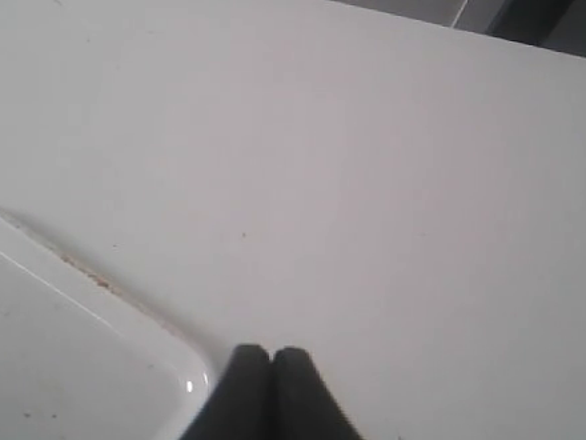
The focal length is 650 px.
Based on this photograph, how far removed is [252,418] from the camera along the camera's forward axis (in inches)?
3.57

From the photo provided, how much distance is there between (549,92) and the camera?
0.517m

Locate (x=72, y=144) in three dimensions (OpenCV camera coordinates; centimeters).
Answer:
(-13.6, -4.6, 40.2)

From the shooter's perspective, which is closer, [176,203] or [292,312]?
[292,312]

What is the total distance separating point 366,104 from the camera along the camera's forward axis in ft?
1.549

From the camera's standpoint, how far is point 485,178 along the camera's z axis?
1.487ft

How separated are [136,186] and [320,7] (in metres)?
0.228

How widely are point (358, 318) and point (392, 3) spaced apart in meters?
0.785

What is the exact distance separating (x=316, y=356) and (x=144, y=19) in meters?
0.279

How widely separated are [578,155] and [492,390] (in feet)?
0.678

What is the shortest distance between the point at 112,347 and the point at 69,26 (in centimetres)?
24.5

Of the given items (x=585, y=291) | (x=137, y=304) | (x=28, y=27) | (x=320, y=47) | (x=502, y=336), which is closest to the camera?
(x=137, y=304)

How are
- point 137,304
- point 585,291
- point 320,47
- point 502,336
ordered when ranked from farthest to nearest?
1. point 320,47
2. point 585,291
3. point 502,336
4. point 137,304

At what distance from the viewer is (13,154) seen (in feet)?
1.281

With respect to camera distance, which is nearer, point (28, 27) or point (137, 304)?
point (137, 304)

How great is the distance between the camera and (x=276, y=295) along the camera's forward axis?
371 millimetres

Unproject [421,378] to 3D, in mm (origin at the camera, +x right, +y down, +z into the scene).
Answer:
(70, 86, 360)

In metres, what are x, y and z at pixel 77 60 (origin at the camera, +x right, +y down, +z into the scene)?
(-0.146, -0.108, 0.443)

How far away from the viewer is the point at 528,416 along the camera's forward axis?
0.360 m

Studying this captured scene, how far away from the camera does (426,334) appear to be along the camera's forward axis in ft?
1.234

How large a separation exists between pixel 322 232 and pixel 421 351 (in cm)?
9.0

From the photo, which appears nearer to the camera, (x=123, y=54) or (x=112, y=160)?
(x=112, y=160)

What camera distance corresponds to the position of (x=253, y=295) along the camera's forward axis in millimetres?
369
